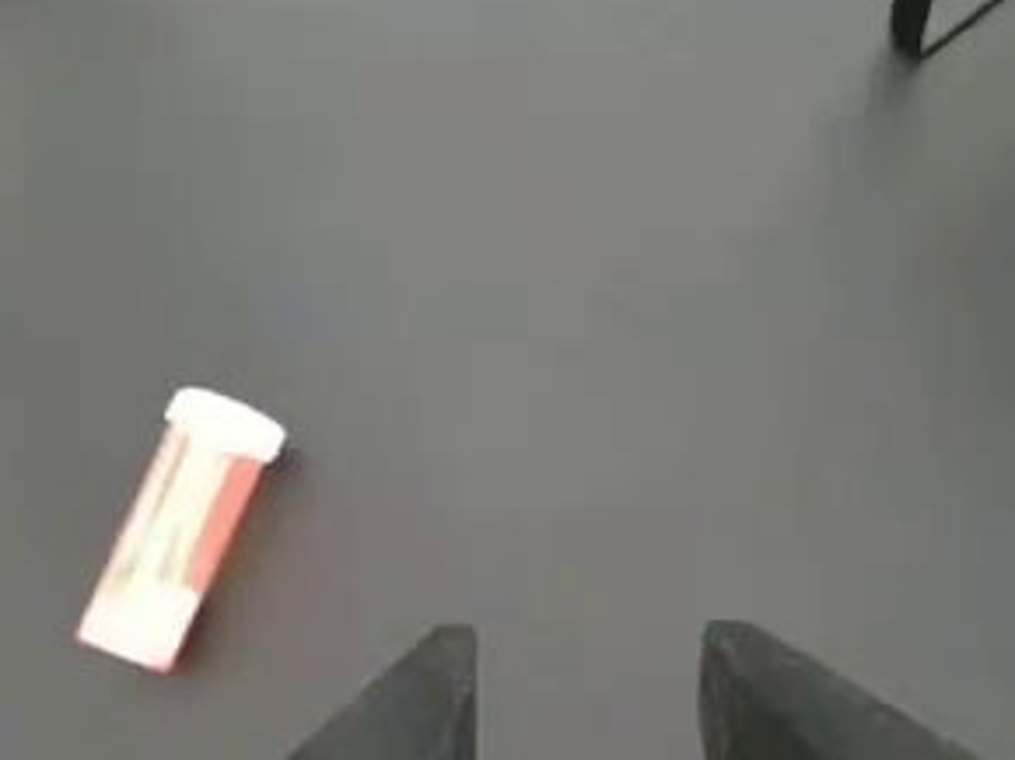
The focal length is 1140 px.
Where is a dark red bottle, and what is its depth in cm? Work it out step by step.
Position in the image: (183, 530)
Opposite edges: (130, 659), (236, 399)
Size in the image = √((236 − 130)² + (659 − 399)²) = 281 px
True size ≈ 6.3 cm
Depth = focal length × true size / size in the image = 1140 × 6.3 / 281 = 25.6 cm
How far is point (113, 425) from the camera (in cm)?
29.6
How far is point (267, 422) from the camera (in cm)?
26.6
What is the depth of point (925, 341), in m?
0.255
